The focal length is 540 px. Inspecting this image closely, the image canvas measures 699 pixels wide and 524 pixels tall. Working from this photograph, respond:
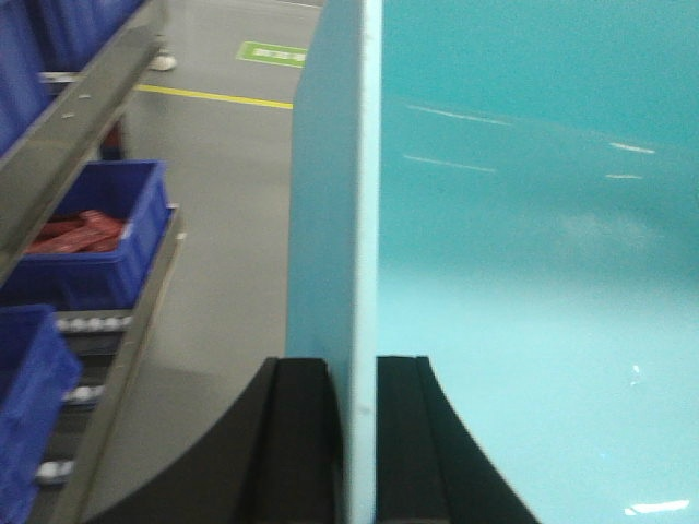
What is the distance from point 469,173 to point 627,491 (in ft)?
0.454

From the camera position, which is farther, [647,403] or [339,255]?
[647,403]

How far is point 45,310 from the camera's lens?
927 millimetres

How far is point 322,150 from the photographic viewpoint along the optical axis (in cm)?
13.7

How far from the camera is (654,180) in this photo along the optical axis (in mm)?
265

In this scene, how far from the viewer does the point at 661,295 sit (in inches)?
9.40

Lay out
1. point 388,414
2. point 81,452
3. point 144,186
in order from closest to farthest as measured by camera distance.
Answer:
point 388,414 → point 81,452 → point 144,186

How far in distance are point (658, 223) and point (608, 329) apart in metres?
0.071

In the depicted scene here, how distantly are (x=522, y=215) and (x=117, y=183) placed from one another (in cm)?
126.2

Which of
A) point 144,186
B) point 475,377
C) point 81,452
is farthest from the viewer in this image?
point 144,186

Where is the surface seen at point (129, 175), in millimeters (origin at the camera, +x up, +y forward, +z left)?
(153, 1320, 506)

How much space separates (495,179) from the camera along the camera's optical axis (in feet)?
0.785

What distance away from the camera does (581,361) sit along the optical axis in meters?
0.211

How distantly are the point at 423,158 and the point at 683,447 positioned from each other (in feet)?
0.528

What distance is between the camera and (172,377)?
50.51 inches

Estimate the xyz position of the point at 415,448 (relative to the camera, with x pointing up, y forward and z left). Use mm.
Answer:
(-32, 82, -12)

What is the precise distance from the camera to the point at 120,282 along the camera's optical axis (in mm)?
1130

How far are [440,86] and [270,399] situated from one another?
0.633ft

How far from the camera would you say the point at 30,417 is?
0.848 meters

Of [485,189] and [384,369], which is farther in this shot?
[485,189]

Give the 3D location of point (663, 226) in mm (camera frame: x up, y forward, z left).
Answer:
(5, 257, -155)

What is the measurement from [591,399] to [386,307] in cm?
8.5

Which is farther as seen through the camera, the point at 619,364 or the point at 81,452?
the point at 81,452
